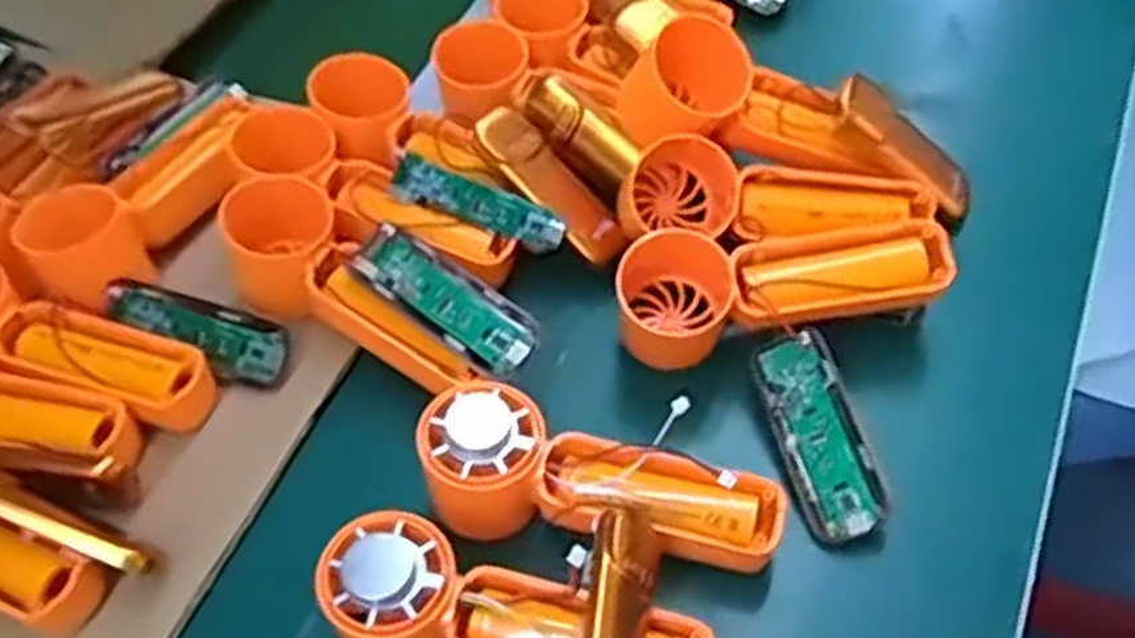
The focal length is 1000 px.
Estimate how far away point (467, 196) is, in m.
0.426
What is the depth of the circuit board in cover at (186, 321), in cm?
41.3
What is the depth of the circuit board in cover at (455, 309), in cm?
39.3
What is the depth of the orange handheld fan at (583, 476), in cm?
35.7
